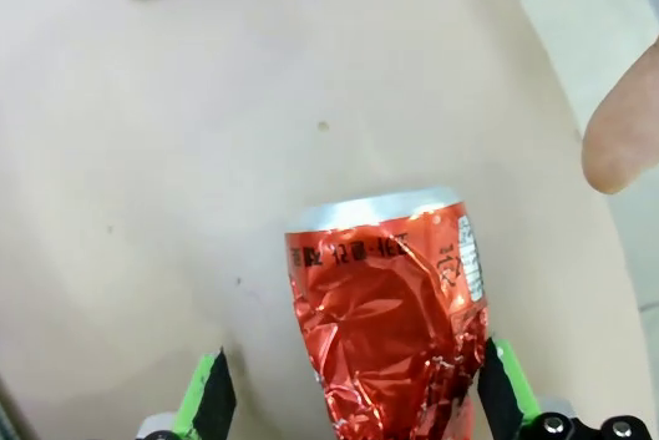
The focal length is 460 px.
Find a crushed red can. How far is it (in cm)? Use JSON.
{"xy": [388, 329], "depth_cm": 11.3}
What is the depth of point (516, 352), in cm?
16.0
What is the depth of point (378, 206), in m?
0.11
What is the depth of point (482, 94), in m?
0.16
